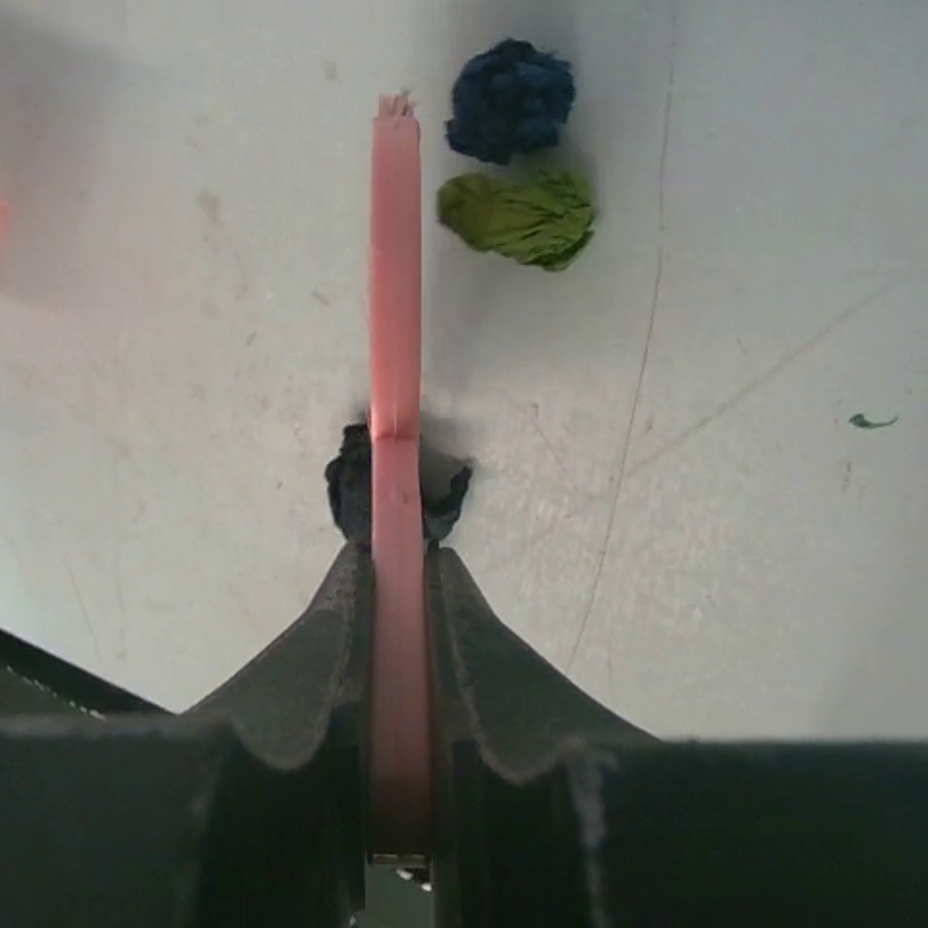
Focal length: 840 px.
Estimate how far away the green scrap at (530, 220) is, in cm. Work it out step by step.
Real size ≈ 4.7 cm
Edges: (439, 220), (592, 220)
Size in the image = 592 - 439 = 153 px
Distance = focal length · real size / size in the image = 840 · 4.7 / 153 = 25.8 cm
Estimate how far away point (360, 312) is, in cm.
30.5
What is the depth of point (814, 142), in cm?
22.6
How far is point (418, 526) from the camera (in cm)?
14.1
